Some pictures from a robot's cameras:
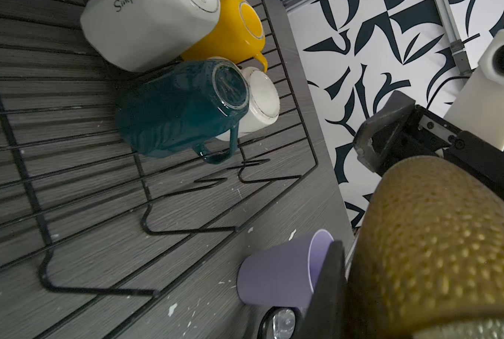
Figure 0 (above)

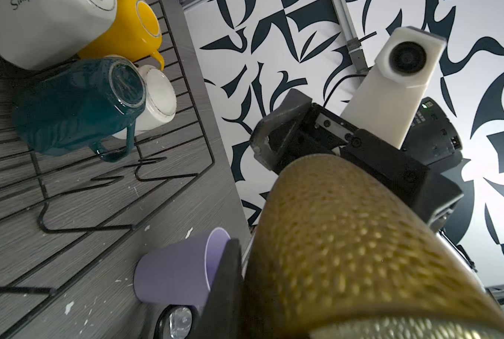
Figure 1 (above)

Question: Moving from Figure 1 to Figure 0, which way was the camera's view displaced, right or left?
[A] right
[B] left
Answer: B

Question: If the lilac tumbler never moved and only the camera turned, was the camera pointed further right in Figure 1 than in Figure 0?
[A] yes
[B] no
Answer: A

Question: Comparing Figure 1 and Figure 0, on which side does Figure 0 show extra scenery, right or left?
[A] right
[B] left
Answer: B

